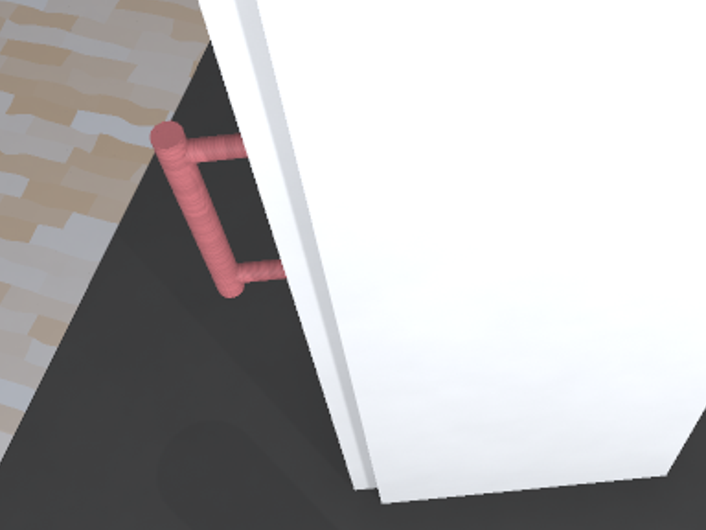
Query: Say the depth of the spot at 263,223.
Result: 0.684 metres.
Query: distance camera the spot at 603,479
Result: 0.580 metres.
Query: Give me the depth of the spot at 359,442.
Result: 0.521 metres.
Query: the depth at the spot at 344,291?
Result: 0.356 metres.
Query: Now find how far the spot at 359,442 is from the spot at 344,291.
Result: 0.183 metres.
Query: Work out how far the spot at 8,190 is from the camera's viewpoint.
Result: 1.808 metres.
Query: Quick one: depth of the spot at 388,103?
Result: 0.266 metres.
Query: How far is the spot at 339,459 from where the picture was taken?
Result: 0.605 metres.
